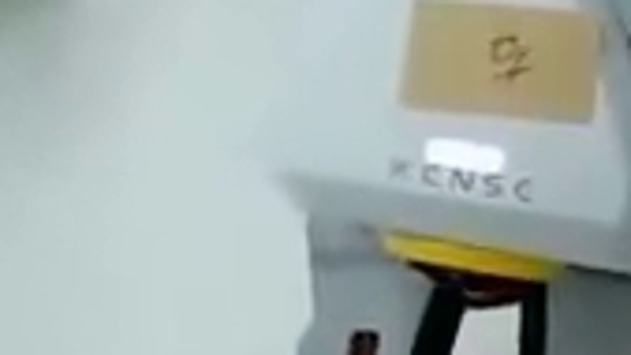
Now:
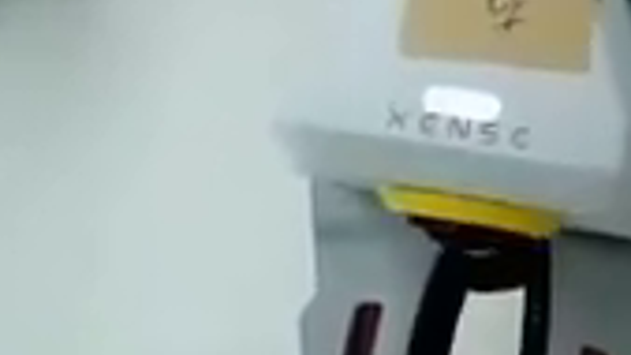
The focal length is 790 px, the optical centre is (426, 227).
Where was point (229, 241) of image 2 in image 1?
[205, 262]
